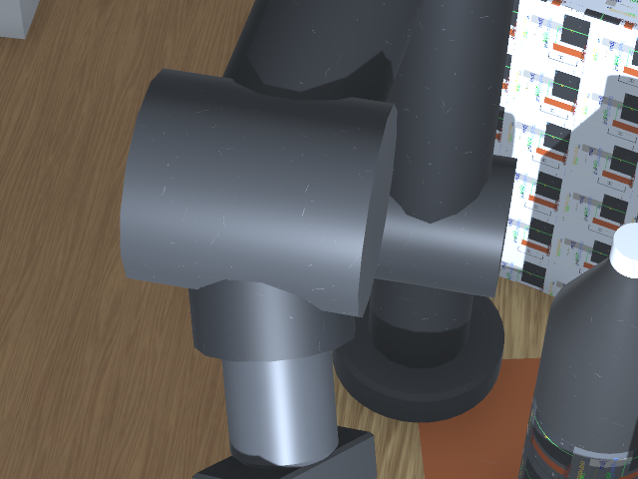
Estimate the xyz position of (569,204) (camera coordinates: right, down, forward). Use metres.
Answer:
(0.190, -0.027, 1.305)

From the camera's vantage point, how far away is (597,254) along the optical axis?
1.330 metres

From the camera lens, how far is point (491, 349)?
4.287 feet

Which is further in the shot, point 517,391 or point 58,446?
point 58,446

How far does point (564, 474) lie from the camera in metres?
1.132

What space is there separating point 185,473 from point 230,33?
0.797 metres

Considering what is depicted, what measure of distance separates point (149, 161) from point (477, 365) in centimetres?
58.7

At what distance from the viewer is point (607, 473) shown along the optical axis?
3.672 feet

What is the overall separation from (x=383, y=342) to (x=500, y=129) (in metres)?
0.182

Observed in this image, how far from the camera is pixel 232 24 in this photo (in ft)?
8.664

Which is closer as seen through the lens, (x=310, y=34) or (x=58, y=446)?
(x=310, y=34)

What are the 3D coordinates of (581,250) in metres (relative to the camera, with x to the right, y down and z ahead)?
(0.204, 0.009, 1.335)

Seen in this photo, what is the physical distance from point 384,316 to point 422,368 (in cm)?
5.5

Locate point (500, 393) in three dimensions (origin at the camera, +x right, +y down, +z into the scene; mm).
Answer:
(140, 118, 1323)

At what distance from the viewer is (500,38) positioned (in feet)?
3.541

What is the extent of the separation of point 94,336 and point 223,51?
56.7cm

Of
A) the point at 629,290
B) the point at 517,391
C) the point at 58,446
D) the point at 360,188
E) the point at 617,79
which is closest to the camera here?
the point at 360,188

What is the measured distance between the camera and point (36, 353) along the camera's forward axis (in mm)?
2219

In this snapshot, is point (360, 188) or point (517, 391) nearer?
point (360, 188)

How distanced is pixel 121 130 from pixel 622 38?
1407mm

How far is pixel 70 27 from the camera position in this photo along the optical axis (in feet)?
8.629

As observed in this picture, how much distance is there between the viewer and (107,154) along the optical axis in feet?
8.055

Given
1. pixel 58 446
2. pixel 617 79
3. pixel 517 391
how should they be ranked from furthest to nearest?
pixel 58 446
pixel 517 391
pixel 617 79
